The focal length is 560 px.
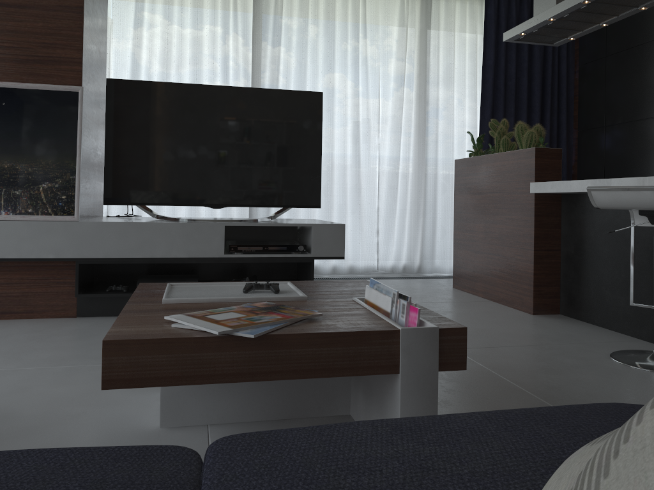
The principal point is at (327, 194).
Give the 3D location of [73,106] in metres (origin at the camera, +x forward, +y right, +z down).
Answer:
(2.93, -1.32, -0.46)

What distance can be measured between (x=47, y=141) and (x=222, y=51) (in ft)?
6.62

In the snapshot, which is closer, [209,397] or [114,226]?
[209,397]

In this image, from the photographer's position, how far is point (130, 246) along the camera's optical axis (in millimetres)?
2948

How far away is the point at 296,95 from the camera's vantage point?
3.37 m

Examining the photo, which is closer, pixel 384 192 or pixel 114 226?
pixel 114 226

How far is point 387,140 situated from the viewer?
16.2ft

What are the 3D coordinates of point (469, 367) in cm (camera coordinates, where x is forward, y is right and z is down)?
(217, 55, 67)

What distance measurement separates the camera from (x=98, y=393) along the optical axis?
1802 mm

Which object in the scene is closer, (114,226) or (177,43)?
(114,226)

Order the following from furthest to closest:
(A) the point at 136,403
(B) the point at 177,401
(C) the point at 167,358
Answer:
(A) the point at 136,403 > (B) the point at 177,401 > (C) the point at 167,358

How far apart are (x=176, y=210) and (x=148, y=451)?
12.7 ft

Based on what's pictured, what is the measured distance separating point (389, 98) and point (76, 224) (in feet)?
9.61

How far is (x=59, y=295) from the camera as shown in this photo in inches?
115

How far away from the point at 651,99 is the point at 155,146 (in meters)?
3.70

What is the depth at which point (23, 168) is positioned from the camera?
286 centimetres

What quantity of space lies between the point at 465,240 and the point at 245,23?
248 centimetres

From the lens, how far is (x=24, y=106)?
288 centimetres

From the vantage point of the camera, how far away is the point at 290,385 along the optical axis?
1624 millimetres

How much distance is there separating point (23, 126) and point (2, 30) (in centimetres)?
50

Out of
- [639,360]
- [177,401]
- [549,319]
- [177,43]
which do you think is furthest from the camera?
[177,43]

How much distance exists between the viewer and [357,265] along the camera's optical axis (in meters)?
4.82

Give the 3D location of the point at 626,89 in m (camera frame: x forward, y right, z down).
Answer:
(4.61, 2.45, -0.86)
